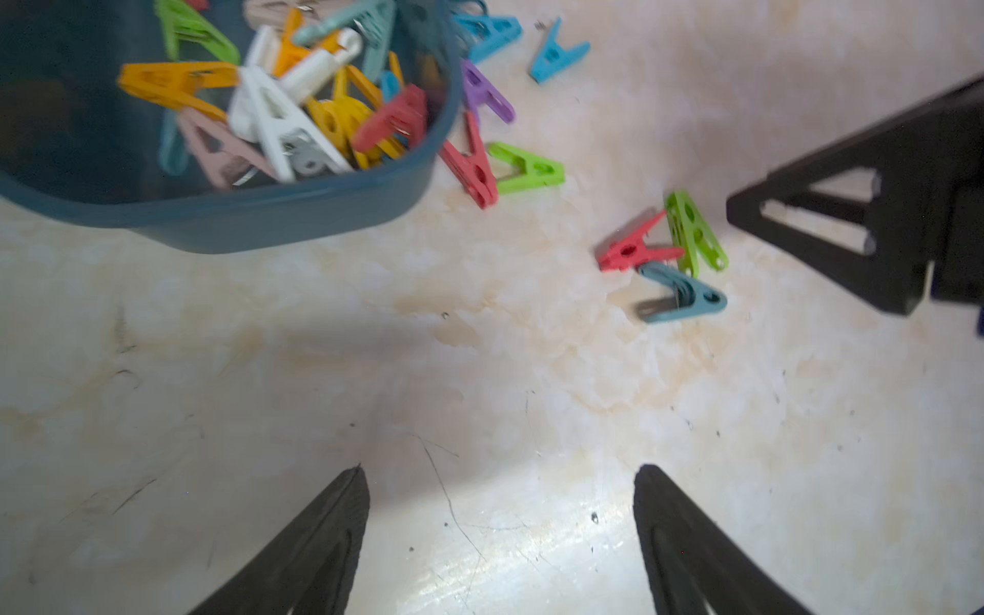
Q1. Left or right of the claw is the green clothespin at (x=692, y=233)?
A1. right

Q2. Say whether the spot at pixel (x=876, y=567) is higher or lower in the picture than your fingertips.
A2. lower

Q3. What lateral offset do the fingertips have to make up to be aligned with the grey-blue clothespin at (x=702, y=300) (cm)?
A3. 12.5 to the right

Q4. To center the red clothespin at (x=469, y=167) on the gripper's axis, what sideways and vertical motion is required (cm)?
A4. 1.3 to the left; 6.2 up

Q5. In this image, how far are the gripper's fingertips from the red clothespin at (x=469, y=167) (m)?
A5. 0.155

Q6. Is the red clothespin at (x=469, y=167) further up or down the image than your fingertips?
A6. up

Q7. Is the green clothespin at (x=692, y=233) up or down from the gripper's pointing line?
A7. up

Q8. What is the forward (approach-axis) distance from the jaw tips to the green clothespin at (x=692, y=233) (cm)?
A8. 15.3

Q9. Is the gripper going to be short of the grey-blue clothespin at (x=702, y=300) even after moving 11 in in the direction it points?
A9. no

